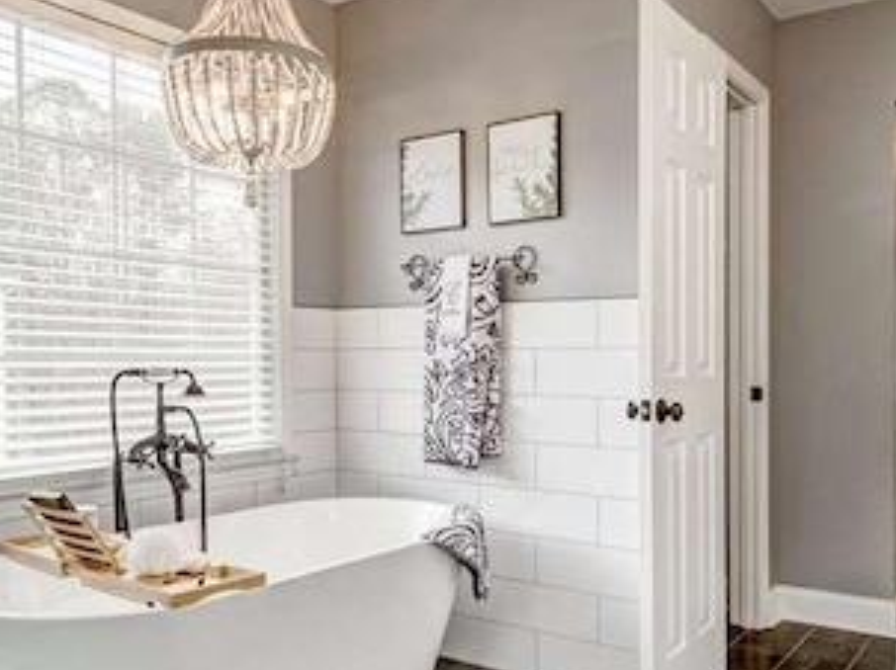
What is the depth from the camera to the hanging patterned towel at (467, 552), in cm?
264.5
